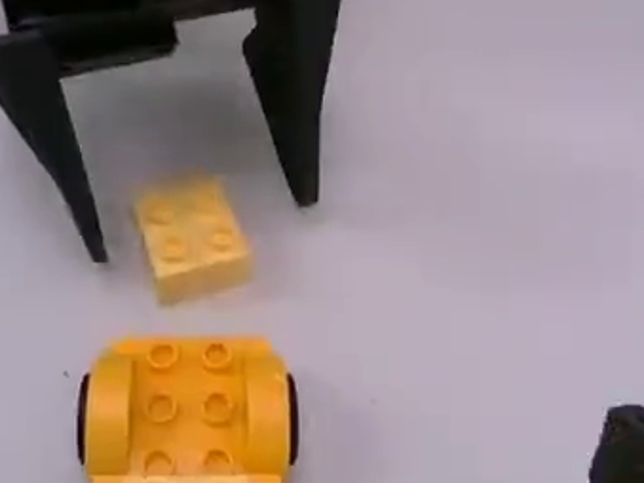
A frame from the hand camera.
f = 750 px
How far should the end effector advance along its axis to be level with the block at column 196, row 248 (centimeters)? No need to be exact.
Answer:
About 15 cm.
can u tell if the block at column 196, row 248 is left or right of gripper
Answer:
Pretty sure it's left.
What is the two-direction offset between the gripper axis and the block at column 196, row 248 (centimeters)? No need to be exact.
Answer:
Go 2 cm left and 6 cm down.
